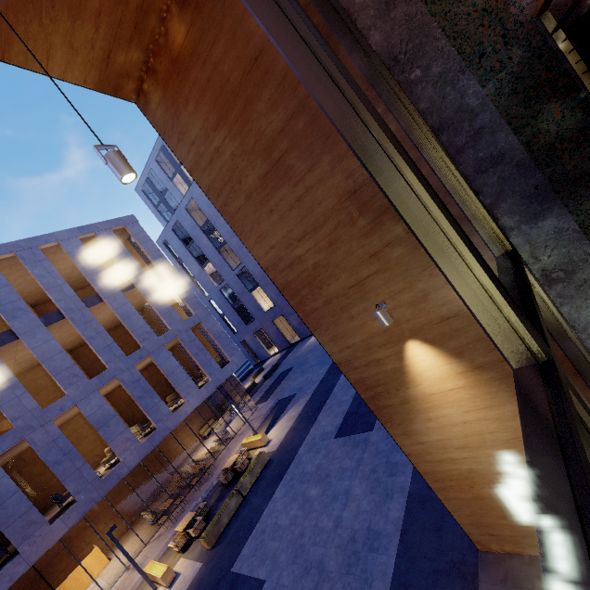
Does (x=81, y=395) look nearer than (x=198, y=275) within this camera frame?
Yes

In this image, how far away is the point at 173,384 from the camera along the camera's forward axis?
16982mm

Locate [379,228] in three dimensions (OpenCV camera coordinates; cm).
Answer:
(107, -84, 375)

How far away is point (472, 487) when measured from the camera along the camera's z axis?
4749mm

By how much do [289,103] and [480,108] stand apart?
2.09 metres

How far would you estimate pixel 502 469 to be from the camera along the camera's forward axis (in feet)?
14.3

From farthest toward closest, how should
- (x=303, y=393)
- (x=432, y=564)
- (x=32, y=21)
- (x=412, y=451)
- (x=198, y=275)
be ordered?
(x=198, y=275) → (x=303, y=393) → (x=432, y=564) → (x=412, y=451) → (x=32, y=21)

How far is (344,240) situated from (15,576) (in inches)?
641

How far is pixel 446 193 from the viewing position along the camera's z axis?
3.25 meters

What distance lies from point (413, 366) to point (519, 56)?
3.60 metres

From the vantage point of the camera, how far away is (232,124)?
413 cm

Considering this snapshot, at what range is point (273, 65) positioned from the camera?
3.55 metres

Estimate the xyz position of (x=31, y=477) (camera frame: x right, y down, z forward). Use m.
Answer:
(-14.71, 10.15, 16.53)

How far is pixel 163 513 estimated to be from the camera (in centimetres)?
1616

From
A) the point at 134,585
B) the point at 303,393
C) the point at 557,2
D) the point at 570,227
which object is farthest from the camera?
the point at 303,393

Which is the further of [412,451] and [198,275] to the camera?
[198,275]

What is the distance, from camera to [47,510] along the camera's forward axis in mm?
16152

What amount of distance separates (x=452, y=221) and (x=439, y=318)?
266 cm

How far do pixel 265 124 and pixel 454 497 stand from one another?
6546 millimetres

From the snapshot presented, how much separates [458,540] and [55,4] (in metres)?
10.6

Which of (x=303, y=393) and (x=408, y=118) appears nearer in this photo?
(x=408, y=118)

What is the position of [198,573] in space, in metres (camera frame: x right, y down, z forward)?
(-3.38, 9.79, 10.43)

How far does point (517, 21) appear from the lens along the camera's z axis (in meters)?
2.49
